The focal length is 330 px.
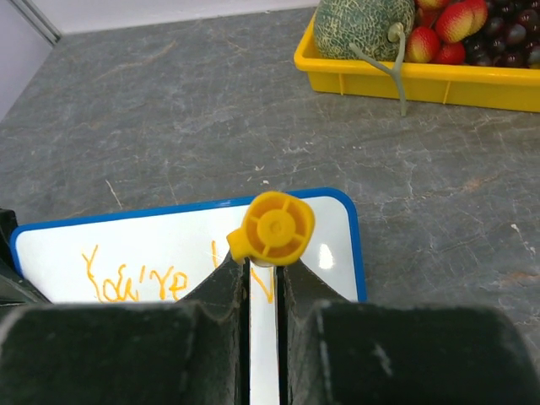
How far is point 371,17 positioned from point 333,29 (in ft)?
0.14

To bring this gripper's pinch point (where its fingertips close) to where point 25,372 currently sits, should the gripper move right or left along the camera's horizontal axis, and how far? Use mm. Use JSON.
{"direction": "left", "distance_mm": 20}

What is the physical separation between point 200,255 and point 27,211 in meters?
0.42

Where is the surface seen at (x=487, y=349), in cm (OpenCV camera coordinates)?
(2.1, 1.4, 3.2)

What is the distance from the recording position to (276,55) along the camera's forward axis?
53.0cm

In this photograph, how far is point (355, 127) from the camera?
1.385 feet

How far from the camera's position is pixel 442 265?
0.32 metres

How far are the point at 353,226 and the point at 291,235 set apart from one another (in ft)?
0.52

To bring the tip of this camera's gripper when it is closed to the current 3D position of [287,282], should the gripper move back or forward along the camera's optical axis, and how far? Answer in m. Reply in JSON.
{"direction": "back", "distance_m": 0.055}

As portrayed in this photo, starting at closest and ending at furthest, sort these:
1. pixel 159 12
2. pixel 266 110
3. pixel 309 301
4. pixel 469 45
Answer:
pixel 309 301 < pixel 469 45 < pixel 266 110 < pixel 159 12

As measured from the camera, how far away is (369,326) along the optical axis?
33 mm

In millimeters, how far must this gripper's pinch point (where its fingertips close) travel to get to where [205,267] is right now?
117

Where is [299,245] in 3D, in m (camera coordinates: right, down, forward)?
(0.007, 0.010, 0.077)

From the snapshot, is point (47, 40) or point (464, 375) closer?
point (464, 375)

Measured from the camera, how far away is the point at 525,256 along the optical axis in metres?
0.30

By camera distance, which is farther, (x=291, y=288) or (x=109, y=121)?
(x=109, y=121)

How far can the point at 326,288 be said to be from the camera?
3.54 inches

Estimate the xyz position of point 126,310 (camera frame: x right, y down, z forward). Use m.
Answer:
(-0.015, 0.011, 0.034)

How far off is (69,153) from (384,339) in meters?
0.64

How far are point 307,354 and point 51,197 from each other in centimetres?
58.4

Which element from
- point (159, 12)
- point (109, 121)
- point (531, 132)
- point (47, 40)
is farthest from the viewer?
point (47, 40)

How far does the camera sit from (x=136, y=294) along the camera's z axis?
0.27m

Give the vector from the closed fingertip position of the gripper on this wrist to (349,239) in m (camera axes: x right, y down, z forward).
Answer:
(0.057, 0.006, 0.074)

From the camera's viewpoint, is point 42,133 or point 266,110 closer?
point 266,110

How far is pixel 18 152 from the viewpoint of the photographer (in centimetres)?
59.7

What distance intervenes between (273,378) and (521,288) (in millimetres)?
235

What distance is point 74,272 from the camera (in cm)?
28.3
